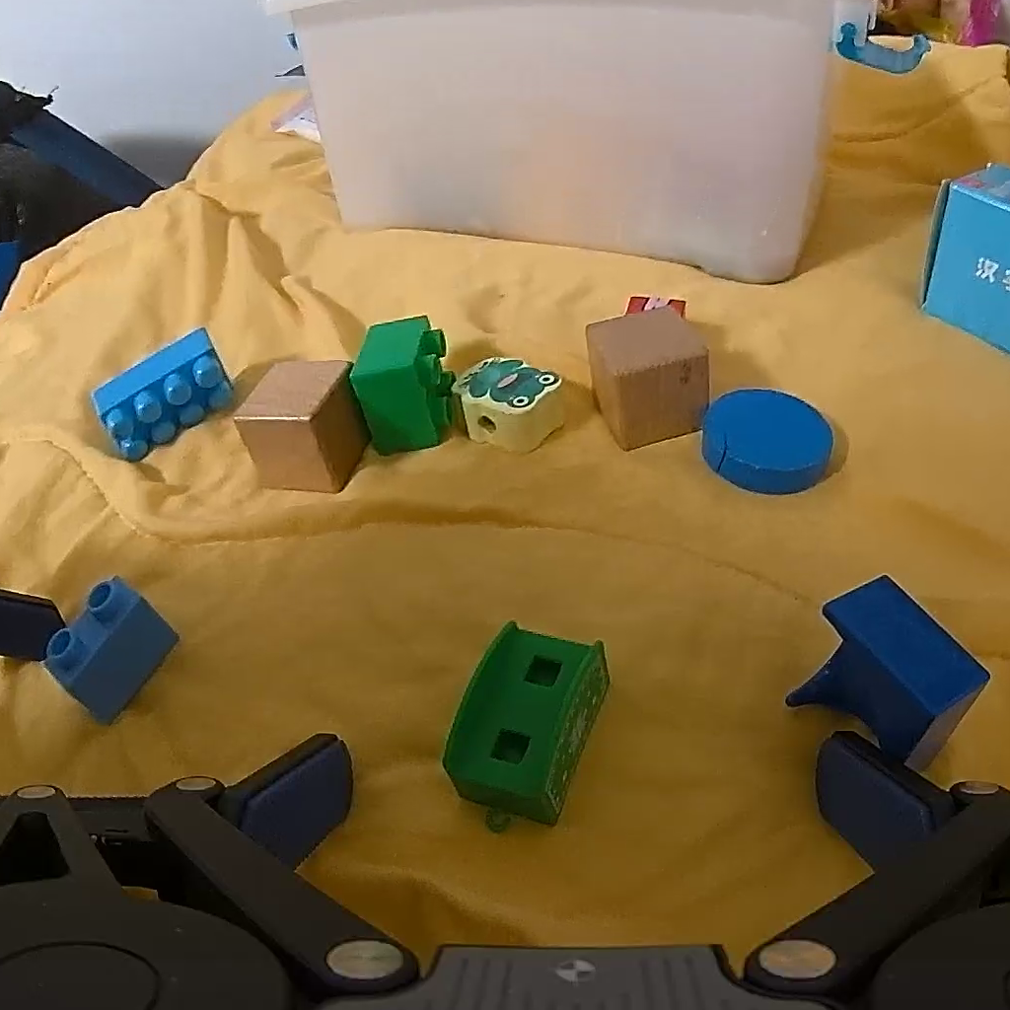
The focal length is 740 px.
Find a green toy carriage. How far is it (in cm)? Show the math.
Pixel: (528, 725)
Edge pixels: (486, 819), (556, 637)
Size in pixels = √((556 − 486)² + (819 − 637)²) = 195 px
Actual size ≈ 3.9 cm
Distance from the camera = focal length × actual size ÷ size in pixels = 740 × 3.9 ÷ 195 = 14.8 cm
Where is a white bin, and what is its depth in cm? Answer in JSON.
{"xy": [575, 158], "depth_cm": 27.1}
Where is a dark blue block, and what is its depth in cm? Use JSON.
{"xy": [901, 671], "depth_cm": 12.2}
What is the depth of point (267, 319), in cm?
26.8
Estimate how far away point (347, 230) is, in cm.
33.5
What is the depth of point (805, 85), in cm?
21.8
